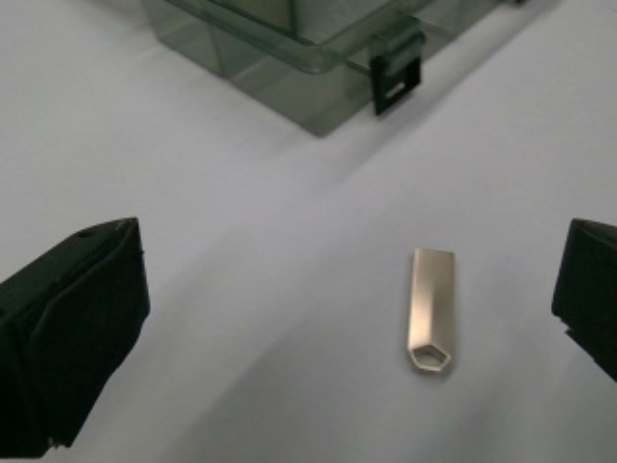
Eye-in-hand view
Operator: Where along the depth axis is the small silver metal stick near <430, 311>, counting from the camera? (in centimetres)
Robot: That's 12.0 cm.
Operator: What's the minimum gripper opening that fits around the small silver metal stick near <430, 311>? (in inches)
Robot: Around 0.5 in, I'd say.
